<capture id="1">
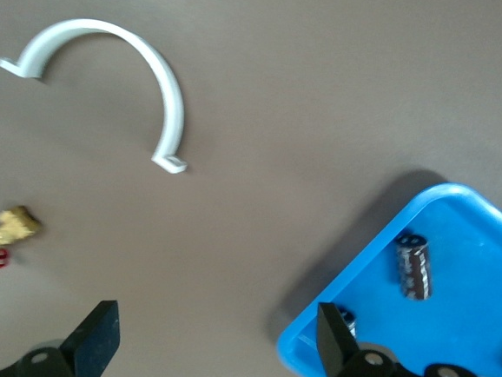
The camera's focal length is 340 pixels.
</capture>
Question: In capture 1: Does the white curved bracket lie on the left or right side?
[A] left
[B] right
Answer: A

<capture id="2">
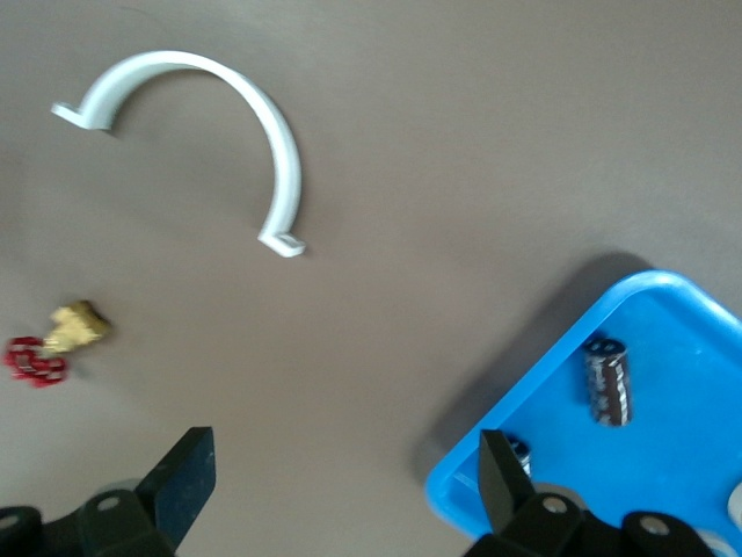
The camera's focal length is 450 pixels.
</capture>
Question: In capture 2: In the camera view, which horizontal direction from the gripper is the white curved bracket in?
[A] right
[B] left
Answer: B

